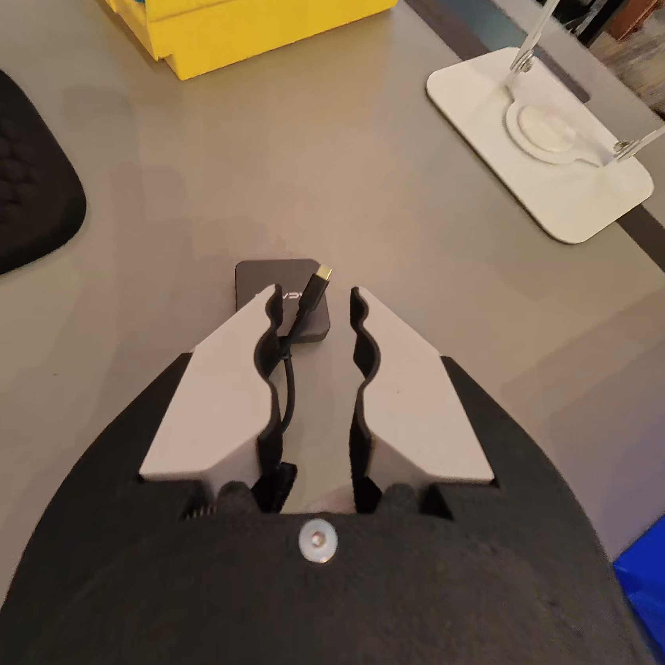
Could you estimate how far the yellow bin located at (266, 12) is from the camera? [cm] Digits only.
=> 26.1
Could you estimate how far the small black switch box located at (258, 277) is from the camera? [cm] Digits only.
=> 21.5
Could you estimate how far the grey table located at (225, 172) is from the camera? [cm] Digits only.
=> 25.1
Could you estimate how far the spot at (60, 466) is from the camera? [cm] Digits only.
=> 17.4
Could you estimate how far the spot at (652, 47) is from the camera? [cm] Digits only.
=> 191.4
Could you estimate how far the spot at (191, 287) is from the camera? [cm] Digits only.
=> 21.9
